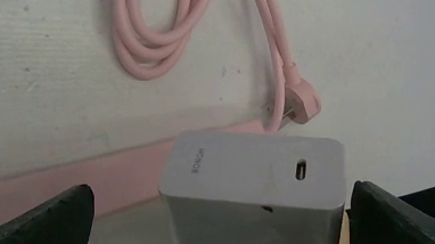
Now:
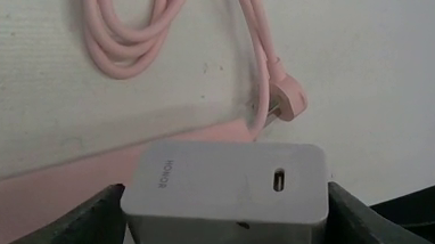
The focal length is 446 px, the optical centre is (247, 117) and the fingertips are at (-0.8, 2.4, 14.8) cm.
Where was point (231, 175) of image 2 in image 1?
[257, 167]
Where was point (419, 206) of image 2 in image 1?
[429, 202]
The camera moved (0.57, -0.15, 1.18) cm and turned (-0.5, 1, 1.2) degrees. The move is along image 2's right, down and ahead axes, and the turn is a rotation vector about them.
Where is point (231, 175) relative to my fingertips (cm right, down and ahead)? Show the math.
Same point in image 1: (257, 167)
Lens distortion: small
Corrected for the turn = (257, 167) rotated by (0.5, -1, -1.2) degrees = (250, 163)
Parallax in x = 250 - 231 = 19 px
Pixels from centre = 250 - 247 = 3 px
Depth = (focal length × move right - pixels from centre × move ahead) / parallax = (446 × 0.57 - 3 × 1.18) / 19 = (254.22 - 3.54) / 19 = 250.68 / 19 = 13.2 cm
Right of the camera = (x - centre x) × depth / focal length = (231 - 247) × 13.2 / 446 = -0.5 cm
Down from the camera = (y - centre y) × depth / focal length = (175 - 117) × 13.2 / 446 = 1.7 cm
Offset = (right, down, depth) - fingertips = (-0.5, 1.7, 13.2) - (-0.8, 2.4, 14.8) = (0.3, -0.7, -1.6) cm
Would the fingertips close on that exact spot? maybe
